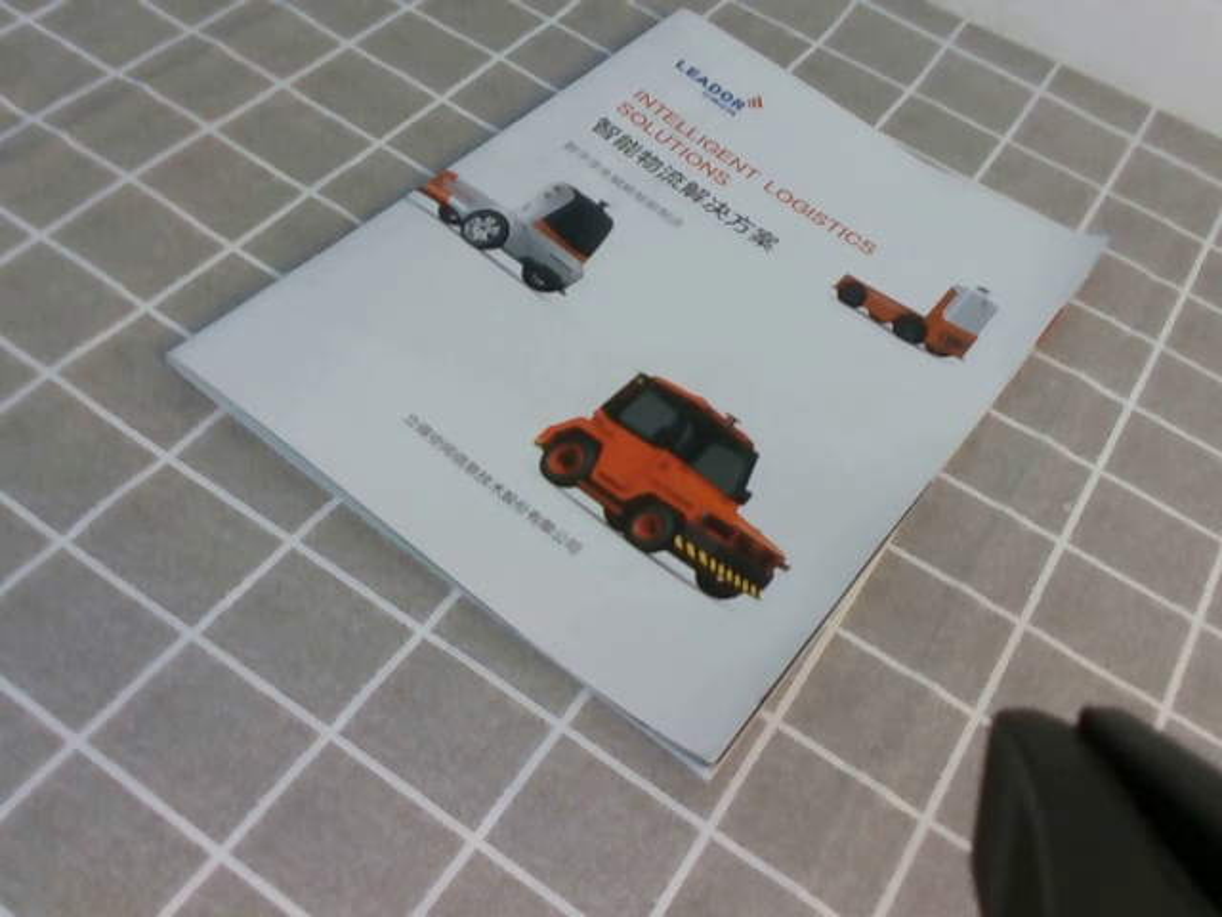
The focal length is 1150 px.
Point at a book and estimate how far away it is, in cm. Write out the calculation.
Position in the image: (667, 363)
Edges: (453, 164), (907, 511)
Span in pixels = sqrt((907 - 453)^2 + (511 - 164)^2) = 571 px
True span ≈ 21.6 cm
Distance = focal length * true span / span in pixels = 1150 * 21.6 / 571 = 43.5 cm
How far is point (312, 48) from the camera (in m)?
0.483
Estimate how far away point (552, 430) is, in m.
0.387
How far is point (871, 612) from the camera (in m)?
0.370
